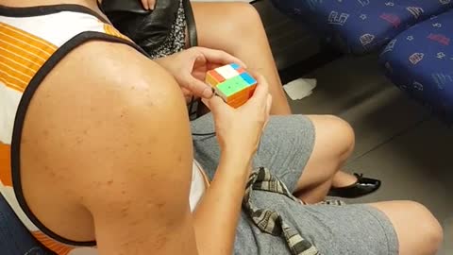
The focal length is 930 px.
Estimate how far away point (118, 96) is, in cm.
107.6
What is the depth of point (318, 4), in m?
2.099
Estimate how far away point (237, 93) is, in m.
1.470
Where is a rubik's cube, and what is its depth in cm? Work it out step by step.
Position in the image: (232, 84)
Endpoints: (208, 72), (251, 94)
Span in pixels = sqrt((251 - 208)^2 + (94 - 72)^2) = 48 px
Physical span ≈ 7.8 cm
Depth = focal length * physical span / span in pixels = 930 * 7.8 / 48 = 151.1 cm
